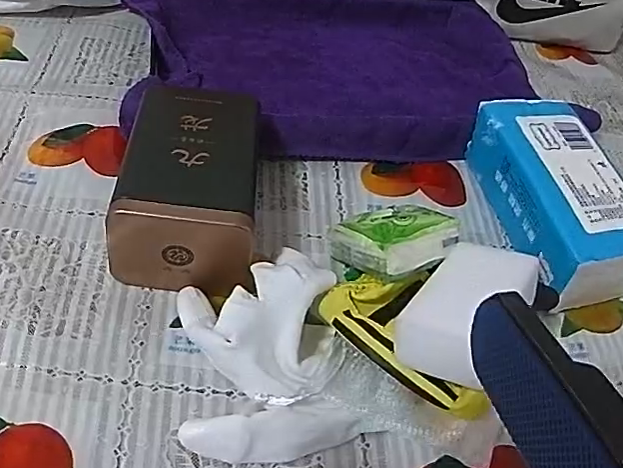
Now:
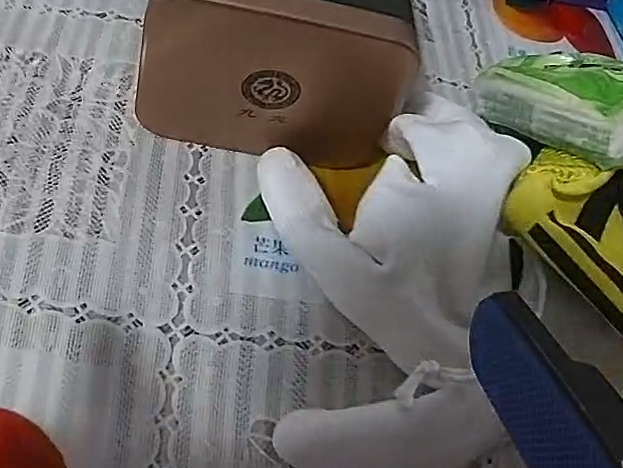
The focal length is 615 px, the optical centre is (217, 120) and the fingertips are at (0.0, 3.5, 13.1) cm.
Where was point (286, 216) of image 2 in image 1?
[187, 322]
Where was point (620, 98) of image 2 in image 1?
[394, 238]
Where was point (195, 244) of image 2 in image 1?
[142, 340]
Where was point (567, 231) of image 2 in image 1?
[357, 321]
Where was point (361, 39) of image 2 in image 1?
[222, 227]
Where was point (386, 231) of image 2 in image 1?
[232, 326]
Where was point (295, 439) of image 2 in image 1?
[189, 436]
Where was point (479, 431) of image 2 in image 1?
[298, 436]
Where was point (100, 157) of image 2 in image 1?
[91, 297]
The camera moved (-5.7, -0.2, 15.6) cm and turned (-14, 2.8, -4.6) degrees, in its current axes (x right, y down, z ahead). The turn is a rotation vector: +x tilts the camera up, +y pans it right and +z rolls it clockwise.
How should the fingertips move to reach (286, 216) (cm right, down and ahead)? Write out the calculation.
In image 1: (187, 322)
Lens distortion: small
Corrected for the turn = (187, 322) rotated by (14, -2.8, 4.6) degrees = (149, 162)
Disparity in x = 149 - 286 = -137 px
Pixels from centre = 149 - 217 = -68 px
Depth = (focal length × move right - pixels from centre × move ahead) / disparity = (615 × (-5.7) - (-68) × 15.6) / (-137) = (-3505.5 - (-1060.8)) / (-137) = -2444.7 / (-137) = 17.8 cm
Right of the camera = (x - centre x) × depth / focal length = (286 - 217) × 17.8 / 615 = 2.0 cm
Down from the camera = (y - centre y) × depth / focal length = (216 - 120) × 17.8 / 615 = 2.8 cm
From the fingertips = (right, down, depth) - fingertips = (2.0, 2.8, 17.8) - (0.0, 3.5, 13.1) = (2.0, -0.7, 4.7) cm
Between the fingers? no
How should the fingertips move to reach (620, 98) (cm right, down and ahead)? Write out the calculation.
In image 1: (394, 238)
Lens distortion: too large to triangulate
Depth by eye ≈ 17.4 cm
Right of the camera ≈ 13.5 cm
Down from the camera ≈ -0.7 cm
From the fingertips = (right, down, depth) - fingertips = (13.5, -0.7, 17.4) - (0.0, 3.5, 13.1) = (13.5, -4.2, 4.3) cm
Between the fingers? no
